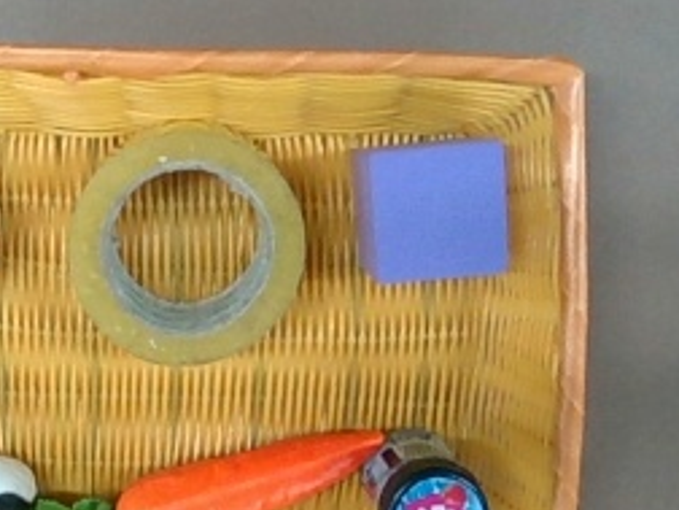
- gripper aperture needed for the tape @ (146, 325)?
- 0.111 m
